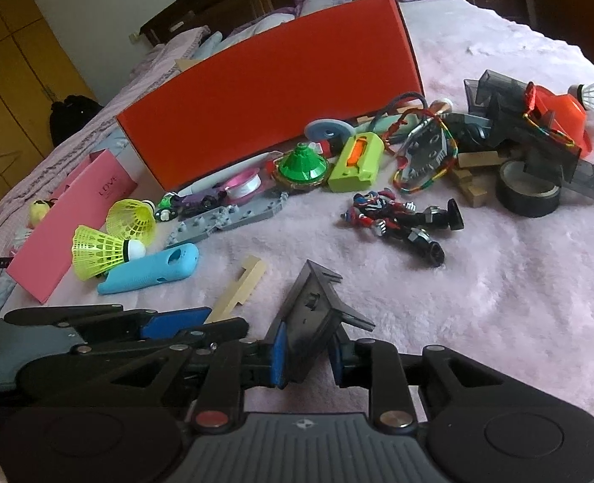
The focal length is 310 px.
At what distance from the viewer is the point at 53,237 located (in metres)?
0.408

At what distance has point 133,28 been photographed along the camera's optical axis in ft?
5.850

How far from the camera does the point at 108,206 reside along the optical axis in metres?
0.480

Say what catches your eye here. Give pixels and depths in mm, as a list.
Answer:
- pink box (69,229): 429 mm

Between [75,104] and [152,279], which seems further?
[75,104]

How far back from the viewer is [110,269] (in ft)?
1.022

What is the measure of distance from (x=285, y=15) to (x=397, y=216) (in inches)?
66.41

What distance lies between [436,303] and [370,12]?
0.264m

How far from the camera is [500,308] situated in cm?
13.7

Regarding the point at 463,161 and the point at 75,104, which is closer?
the point at 463,161

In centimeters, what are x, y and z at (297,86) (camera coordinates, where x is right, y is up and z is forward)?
(0.0, 15.7, 29.2)

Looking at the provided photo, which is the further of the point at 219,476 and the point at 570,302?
the point at 570,302

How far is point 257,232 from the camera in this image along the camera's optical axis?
0.849 ft

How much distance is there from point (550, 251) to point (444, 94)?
0.242 metres

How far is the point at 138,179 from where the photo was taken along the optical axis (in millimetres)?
544

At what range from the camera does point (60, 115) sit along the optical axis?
192.6cm

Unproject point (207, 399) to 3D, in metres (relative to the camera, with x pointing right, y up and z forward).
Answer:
(-0.020, -0.035, 0.062)

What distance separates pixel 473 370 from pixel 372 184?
19.0cm
